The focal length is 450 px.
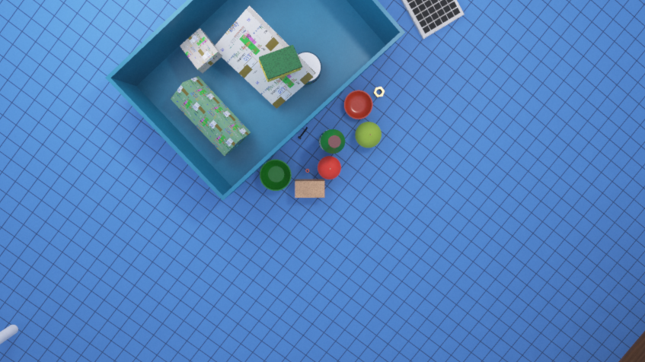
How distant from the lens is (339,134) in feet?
3.649

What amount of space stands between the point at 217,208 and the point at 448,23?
82.8 cm

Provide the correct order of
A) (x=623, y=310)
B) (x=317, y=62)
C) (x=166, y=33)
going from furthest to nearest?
(x=623, y=310)
(x=317, y=62)
(x=166, y=33)

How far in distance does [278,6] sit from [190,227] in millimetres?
661

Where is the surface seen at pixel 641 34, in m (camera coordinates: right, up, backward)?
(0.901, 0.415, -1.270)

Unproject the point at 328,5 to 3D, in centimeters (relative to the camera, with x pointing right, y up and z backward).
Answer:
(1.6, 48.0, -121.7)

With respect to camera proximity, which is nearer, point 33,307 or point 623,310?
point 33,307

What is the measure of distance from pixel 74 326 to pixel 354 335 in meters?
0.807

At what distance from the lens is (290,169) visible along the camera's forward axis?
1221 mm

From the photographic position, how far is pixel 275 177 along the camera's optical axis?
1.254 m

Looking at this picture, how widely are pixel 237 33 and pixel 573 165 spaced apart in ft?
3.305

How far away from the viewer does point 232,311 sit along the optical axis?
4.231ft

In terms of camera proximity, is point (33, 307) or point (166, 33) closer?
point (166, 33)

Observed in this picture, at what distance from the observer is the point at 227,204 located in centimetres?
125.9

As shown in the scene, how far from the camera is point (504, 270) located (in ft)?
4.323

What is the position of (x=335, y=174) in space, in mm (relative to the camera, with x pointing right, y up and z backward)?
(35, 18, -1213)

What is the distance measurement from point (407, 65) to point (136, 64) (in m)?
0.714

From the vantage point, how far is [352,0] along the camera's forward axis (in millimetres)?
1174

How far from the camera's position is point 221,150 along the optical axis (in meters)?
1.180

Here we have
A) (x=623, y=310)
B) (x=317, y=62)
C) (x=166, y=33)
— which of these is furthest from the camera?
(x=623, y=310)

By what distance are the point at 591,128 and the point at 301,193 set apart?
0.851 metres

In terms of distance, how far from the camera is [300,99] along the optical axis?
4.059 ft

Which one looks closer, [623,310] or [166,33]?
[166,33]
